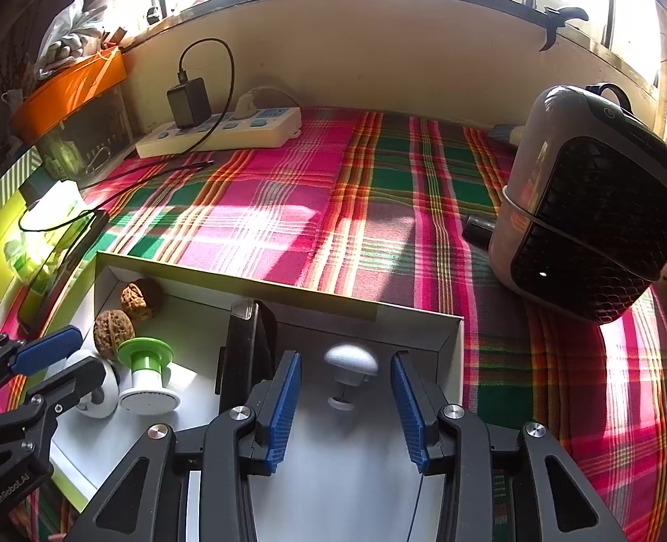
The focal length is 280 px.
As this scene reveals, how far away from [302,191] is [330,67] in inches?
9.47

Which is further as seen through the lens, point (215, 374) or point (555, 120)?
point (215, 374)

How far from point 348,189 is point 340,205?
0.92 inches

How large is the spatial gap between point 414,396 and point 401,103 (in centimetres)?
39.2

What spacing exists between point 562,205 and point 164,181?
1.185 feet

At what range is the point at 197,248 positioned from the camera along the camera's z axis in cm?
19.6

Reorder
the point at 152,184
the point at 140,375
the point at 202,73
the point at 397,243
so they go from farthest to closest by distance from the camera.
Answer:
the point at 202,73
the point at 152,184
the point at 397,243
the point at 140,375

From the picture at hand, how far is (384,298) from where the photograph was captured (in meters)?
0.162

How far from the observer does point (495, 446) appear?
0.196ft

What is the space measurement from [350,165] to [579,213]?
0.680ft

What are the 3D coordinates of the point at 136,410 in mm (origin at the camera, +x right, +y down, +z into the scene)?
(-102, 69, 105)

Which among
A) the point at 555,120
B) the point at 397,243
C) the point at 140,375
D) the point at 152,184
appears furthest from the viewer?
the point at 152,184

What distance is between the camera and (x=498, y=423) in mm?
110

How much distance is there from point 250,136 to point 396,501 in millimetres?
344

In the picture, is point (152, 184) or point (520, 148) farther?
point (152, 184)

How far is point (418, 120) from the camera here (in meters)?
0.338

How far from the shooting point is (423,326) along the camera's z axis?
0.121 metres

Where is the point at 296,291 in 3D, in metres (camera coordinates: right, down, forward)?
(-0.017, 0.009, 0.125)

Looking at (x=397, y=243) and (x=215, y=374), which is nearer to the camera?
(x=215, y=374)

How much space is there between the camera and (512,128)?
10.74 inches

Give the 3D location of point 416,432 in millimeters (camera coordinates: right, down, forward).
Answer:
(24, 47, 70)

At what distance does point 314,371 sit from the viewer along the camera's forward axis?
0.134 metres

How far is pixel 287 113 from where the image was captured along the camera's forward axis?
0.996 ft
